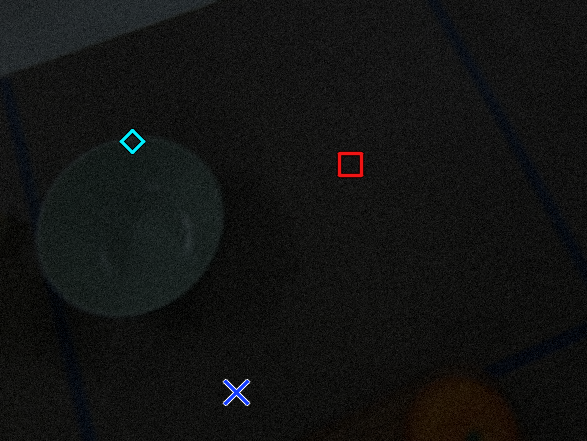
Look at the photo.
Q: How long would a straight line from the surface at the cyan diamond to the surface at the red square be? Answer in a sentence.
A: I'd say 0.177 metres.
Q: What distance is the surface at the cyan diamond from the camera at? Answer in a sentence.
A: It's 0.399 metres away.
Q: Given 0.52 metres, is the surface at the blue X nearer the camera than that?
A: yes
